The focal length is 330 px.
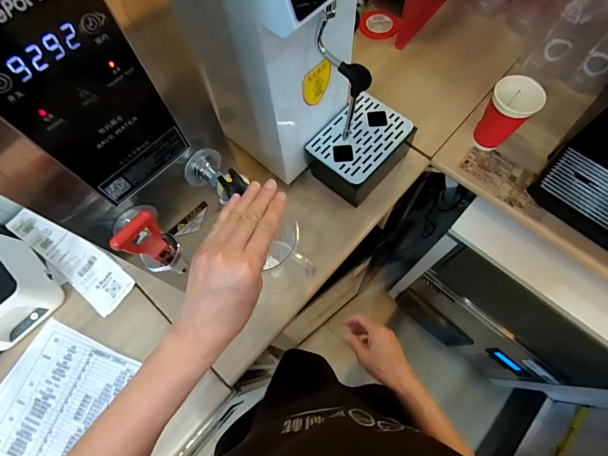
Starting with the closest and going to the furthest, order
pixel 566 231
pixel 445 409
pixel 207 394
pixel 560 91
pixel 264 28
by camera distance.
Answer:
pixel 264 28
pixel 207 394
pixel 566 231
pixel 560 91
pixel 445 409

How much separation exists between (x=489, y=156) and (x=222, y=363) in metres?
0.680

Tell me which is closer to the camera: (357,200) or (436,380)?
(357,200)

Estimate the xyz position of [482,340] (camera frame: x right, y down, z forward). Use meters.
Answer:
(0.567, 0.359, 1.048)

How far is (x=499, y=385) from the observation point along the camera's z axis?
1.196 m

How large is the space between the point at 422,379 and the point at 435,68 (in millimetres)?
1180

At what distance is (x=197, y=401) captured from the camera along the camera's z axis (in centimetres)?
57.1

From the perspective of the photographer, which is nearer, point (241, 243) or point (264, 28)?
point (241, 243)

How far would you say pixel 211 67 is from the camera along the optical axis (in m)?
0.802

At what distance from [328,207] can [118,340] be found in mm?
487

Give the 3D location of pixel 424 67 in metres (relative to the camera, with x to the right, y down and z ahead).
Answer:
(0.304, -0.406, 0.833)

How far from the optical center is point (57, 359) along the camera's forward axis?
24.06 inches

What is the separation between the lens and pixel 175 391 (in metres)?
0.283

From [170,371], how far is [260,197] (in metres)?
0.175

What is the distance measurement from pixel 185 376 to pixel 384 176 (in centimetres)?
54.9

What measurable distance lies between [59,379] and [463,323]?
1.066 meters

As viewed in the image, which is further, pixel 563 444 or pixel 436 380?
pixel 436 380

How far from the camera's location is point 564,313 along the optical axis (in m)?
0.655

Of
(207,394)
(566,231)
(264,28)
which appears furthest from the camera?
(566,231)

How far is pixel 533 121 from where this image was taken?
0.771 metres

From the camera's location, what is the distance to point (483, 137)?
708mm

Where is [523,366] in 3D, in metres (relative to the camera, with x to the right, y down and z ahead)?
(0.639, 0.403, 0.959)

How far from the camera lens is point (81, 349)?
615 mm
